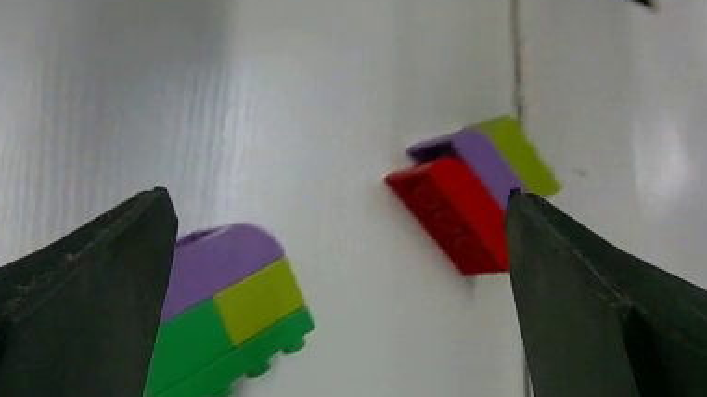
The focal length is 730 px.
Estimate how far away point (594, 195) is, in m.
0.411
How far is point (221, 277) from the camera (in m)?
0.247
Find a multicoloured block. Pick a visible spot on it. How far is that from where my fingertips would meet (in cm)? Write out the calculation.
Where the fingertips would meet: at (335, 212), depth ≈ 14.9 cm
Multicoloured block: at (466, 171), depth ≈ 32.3 cm
Ahead = object depth - fingertip depth = 32.3 - 14.9 = 17.4 cm
Right of the fingertips ≈ 5.0 cm
Down from the fingertips ≈ 0.4 cm
Total distance = √(ahead² + right² + down²) = √(17.4² + 5.0² + 0.4²) = 18.1 cm
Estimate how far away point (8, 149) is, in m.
0.244
